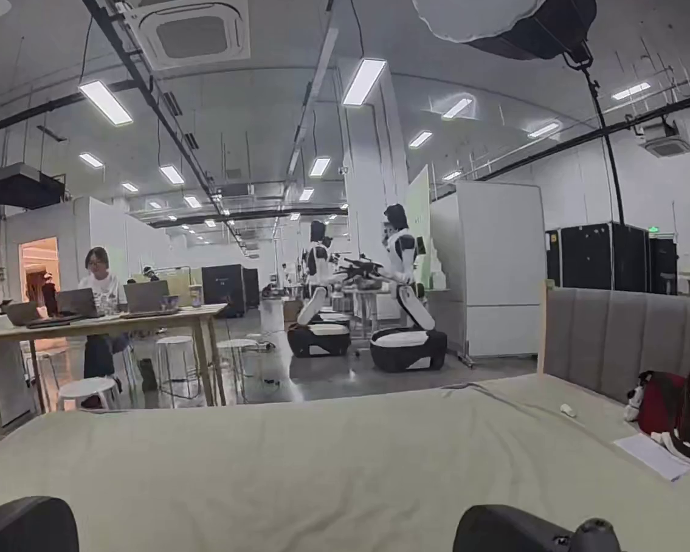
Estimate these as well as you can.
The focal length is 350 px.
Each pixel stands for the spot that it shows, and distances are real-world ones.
| dist the spot at pixel [502, 175] to the spot at pixel [42, 222] | 11.02 meters |
| camera proximity the spot at pixel [398, 55] vs the spot at pixel [548, 203] | the spot at pixel [398, 55] |
| the spot at pixel [236, 219] compared to the spot at pixel [318, 298], nearer | the spot at pixel [318, 298] |
| the spot at pixel [502, 175] vs the spot at pixel [42, 222] nearer | the spot at pixel [42, 222] |
| the spot at pixel [346, 473] range from camera | 0.63 meters |
| true distance the spot at pixel [236, 219] to the spot at pixel [318, 298] | 5.02 meters |
